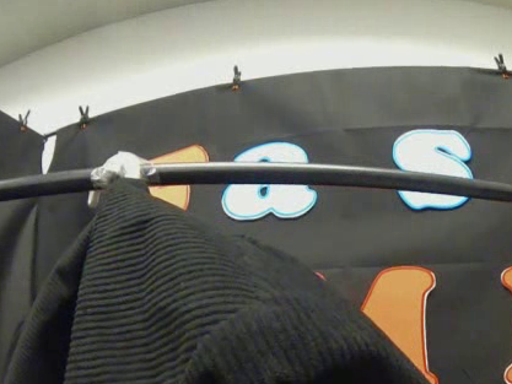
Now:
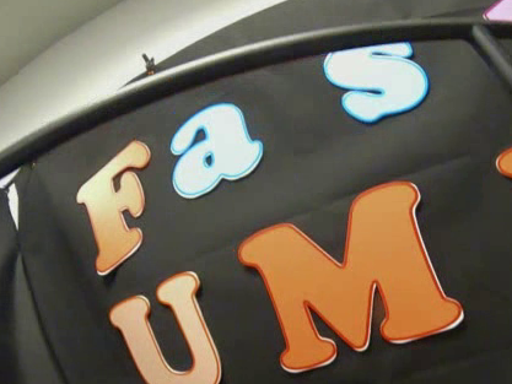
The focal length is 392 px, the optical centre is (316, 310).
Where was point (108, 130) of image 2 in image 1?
[174, 125]
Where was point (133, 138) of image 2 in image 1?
[197, 142]
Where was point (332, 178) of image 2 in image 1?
[366, 246]
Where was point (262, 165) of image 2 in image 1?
[310, 214]
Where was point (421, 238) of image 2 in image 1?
[424, 319]
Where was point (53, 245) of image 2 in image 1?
[72, 209]
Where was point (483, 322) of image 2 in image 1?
out of view
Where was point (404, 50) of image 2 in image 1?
[464, 153]
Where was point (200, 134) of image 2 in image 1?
[263, 164]
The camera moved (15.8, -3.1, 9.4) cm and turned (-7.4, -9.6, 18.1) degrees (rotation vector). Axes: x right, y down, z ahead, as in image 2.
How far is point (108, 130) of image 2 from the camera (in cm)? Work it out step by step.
In image 1: (174, 125)
Lens distortion: too large to triangulate
Estimated depth: about 98.8 cm
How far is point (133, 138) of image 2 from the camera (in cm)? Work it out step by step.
In image 1: (197, 142)
Lens distortion: too large to triangulate
Estimated depth: about 95.0 cm
